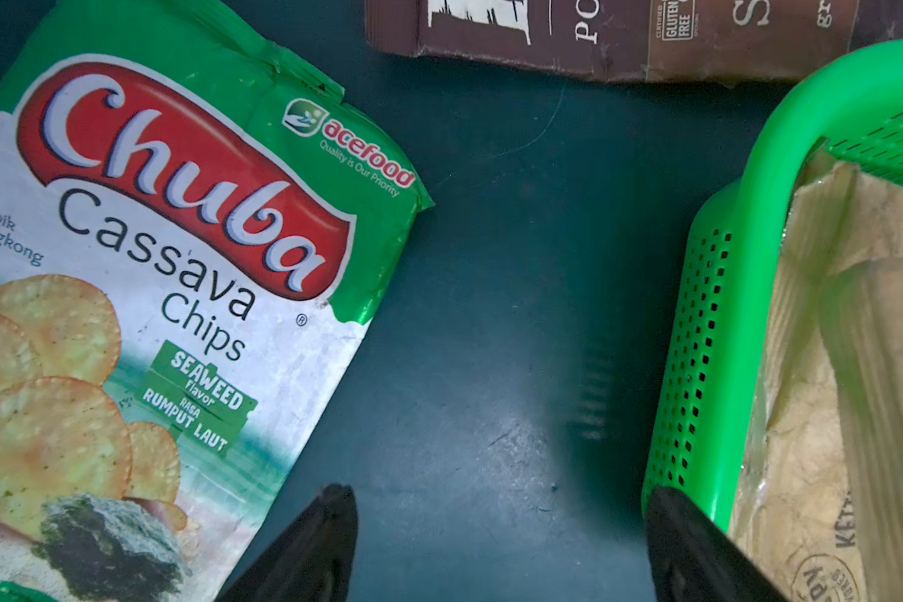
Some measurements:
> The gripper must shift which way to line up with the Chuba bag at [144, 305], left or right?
The answer is left.
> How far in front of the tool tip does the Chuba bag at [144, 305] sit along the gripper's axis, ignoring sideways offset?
Still 9.6 centimetres.
